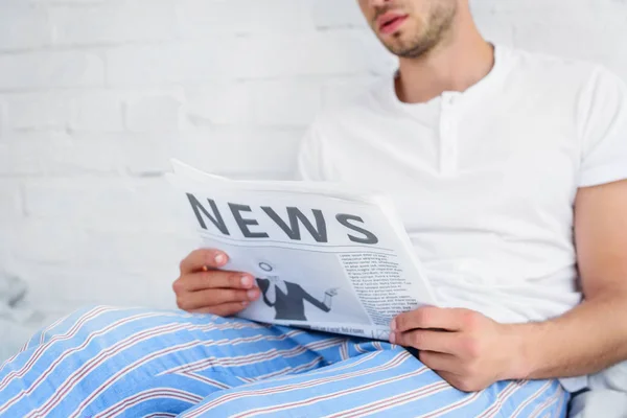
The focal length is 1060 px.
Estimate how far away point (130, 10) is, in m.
1.702
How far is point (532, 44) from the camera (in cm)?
147.9
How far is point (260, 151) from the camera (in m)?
1.629
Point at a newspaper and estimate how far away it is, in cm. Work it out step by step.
Position in the image: (308, 250)
Endpoints: (168, 179), (434, 304)
Apparent size = sqrt((434 - 168)^2 + (304 - 179)^2) = 294 px
Actual size ≈ 33.0 cm
Depth = focal length * actual size / apparent size = 1060 * 33.0 / 294 = 119.0 cm
